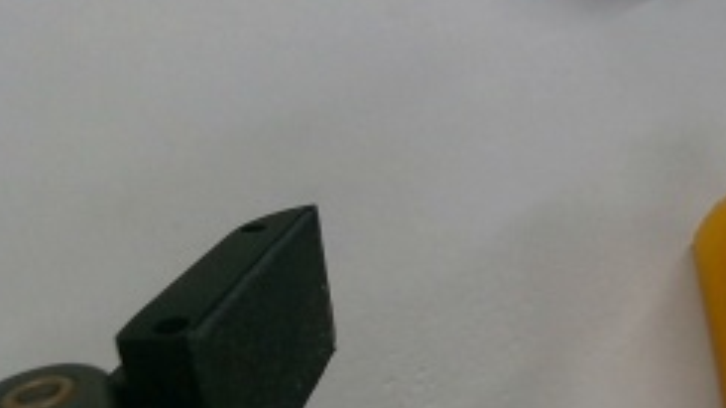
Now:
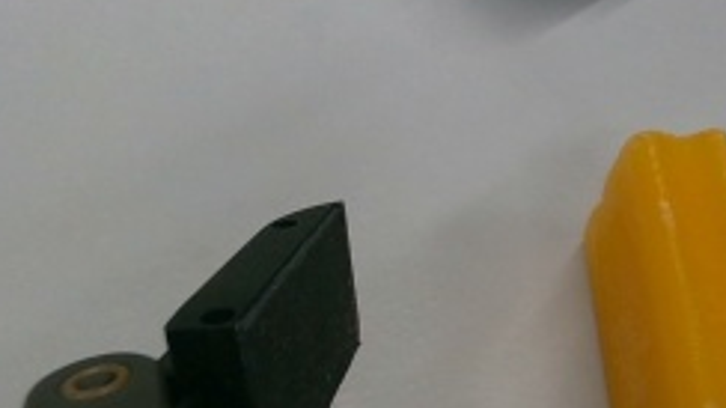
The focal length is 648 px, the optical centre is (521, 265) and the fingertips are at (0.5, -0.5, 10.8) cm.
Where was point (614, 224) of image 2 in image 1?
out of view
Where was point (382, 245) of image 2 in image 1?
[469, 242]
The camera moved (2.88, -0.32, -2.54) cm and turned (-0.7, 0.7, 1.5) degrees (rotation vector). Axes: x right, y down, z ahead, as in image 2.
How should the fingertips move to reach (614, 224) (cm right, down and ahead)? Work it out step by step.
Match in image 1: out of view, so can't triangulate
Depth by eye ≈ 19.4 cm
Right of the camera = (x - centre x) × depth / focal length = (614 - 521) × 19.4 / 648 = 2.8 cm
Down from the camera = (y - centre y) × depth / focal length = (224 - 265) × 19.4 / 648 = -1.2 cm
From the fingertips = (right, down, depth) - fingertips = (2.8, -1.2, 19.4) - (0.5, -0.5, 10.8) = (2.3, -0.7, 8.6) cm
Between the fingers? no
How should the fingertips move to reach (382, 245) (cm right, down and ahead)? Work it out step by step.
Match in image 1: (469, 242)
Lens distortion: small
With the camera's turn undone = (469, 242) rotated by (0.7, -0.7, -1.5) degrees = (460, 236)
Shift in x = 460 - 382 = 78 px
Pixels from centre = 460 - 521 = -61 px
Depth = (focal length × move right - pixels from centre × move ahead) / shift = (648 × 2.88 - (-61) × (-2.54)) / 78 = (1866.24 - 154.94) / 78 = 1711.3 / 78 = 21.9 cm
Right of the camera = (x - centre x) × depth / focal length = (382 - 521) × 21.9 / 648 = -4.7 cm
Down from the camera = (y - centre y) × depth / focal length = (245 - 265) × 21.9 / 648 = -0.7 cm
From the fingertips = (right, down, depth) - fingertips = (-4.7, -0.7, 21.9) - (0.5, -0.5, 10.8) = (-5.2, -0.2, 11.1) cm
Between the fingers? no
